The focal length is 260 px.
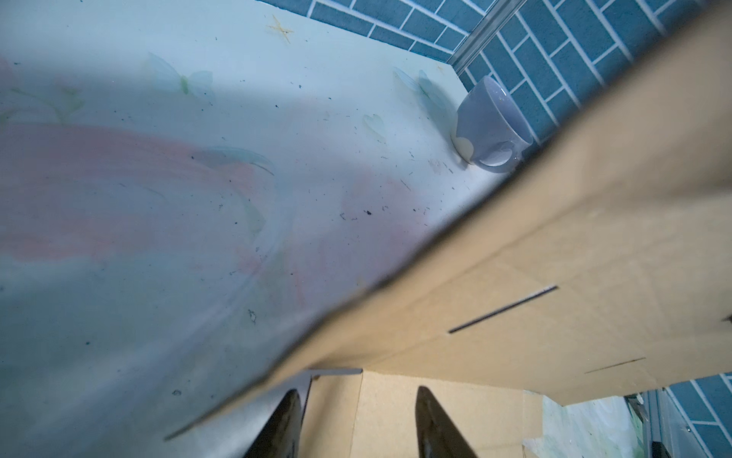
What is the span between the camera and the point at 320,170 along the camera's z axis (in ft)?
0.77

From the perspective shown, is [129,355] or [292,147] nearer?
[129,355]

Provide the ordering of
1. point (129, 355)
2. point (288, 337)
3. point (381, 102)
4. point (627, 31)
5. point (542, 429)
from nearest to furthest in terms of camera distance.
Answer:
point (129, 355), point (288, 337), point (542, 429), point (381, 102), point (627, 31)

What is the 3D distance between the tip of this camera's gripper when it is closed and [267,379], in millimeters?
75

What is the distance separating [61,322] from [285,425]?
11.7cm

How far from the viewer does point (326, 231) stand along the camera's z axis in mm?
211

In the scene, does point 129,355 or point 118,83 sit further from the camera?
point 118,83

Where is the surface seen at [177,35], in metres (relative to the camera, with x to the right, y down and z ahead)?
(-0.142, -0.161, 0.206)

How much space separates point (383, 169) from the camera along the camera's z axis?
0.947ft

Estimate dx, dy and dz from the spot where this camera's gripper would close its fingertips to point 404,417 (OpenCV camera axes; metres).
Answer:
(0.030, 0.042, 0.059)

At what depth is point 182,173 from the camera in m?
0.17

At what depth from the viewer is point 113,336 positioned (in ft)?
0.39

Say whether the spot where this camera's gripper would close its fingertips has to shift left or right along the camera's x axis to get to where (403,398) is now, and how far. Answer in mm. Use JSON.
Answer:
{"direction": "right", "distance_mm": 30}

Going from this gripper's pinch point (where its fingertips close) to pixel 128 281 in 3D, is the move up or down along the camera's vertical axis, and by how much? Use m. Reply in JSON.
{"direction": "up", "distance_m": 0.036}

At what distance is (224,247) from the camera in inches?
6.39

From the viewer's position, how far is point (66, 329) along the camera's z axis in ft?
0.37

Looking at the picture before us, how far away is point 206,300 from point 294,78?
0.23 m

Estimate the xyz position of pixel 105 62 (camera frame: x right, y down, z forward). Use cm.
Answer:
(-16.2, -11.4, 16.7)

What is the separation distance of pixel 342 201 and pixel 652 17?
2.050 ft

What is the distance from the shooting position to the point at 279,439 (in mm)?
70

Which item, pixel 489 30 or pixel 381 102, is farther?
pixel 489 30

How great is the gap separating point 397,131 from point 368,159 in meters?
0.09

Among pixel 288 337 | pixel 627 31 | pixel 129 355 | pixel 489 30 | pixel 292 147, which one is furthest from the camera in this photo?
pixel 489 30

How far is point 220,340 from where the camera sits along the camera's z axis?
0.465ft

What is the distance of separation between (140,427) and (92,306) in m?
0.06

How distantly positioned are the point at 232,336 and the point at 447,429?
12.2cm

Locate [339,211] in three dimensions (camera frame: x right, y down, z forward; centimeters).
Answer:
(-1.5, -3.1, 22.7)
